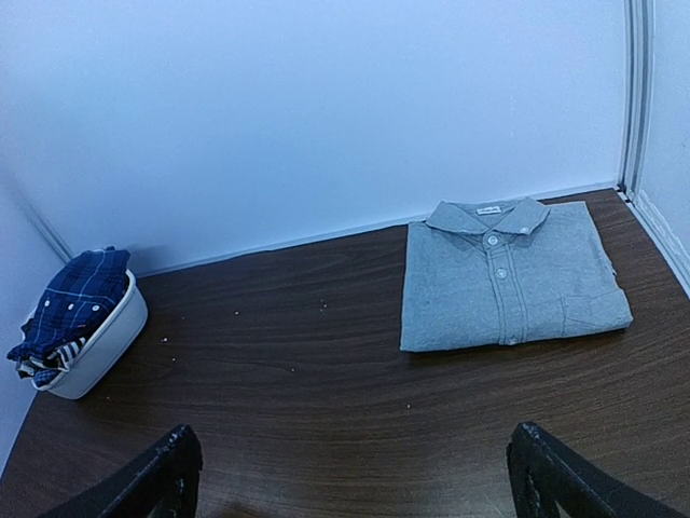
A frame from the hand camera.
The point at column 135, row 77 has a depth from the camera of 45.6 centimeters.
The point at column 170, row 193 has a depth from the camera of 60.0 centimeters.
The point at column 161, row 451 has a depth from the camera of 7.3 centimeters.
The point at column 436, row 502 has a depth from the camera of 26.4 centimeters.
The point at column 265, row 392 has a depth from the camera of 40.8 centimeters.
